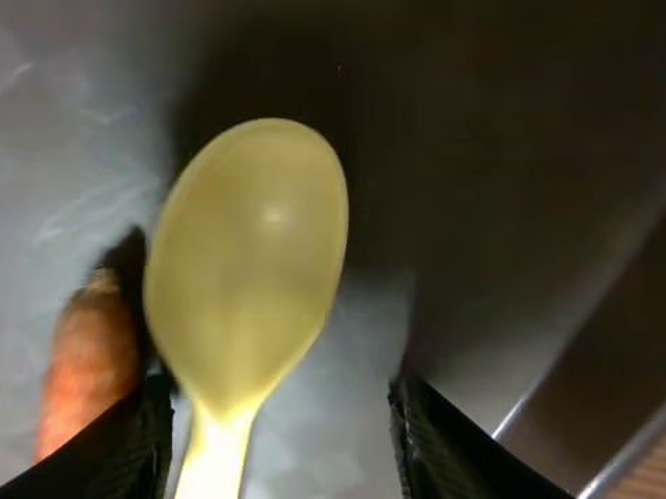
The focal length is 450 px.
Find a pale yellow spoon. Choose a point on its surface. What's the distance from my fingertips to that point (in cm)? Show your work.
Where the fingertips would meet: at (275, 412), depth ≈ 9.5 cm
Pale yellow spoon: at (250, 264), depth ≈ 7.7 cm
Forward = object depth - fingertip depth = 7.7 - 9.5 = -1.8 cm
Right of the fingertips ≈ -0.4 cm
Down from the fingertips ≈ -3.2 cm
Straight-line distance = √(forward² + right² + down²) = √((-1.8)² + (-0.4)² + (-3.2)²) = 3.7 cm
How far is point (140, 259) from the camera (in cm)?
8.5
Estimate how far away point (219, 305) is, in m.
0.079
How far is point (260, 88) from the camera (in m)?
0.071
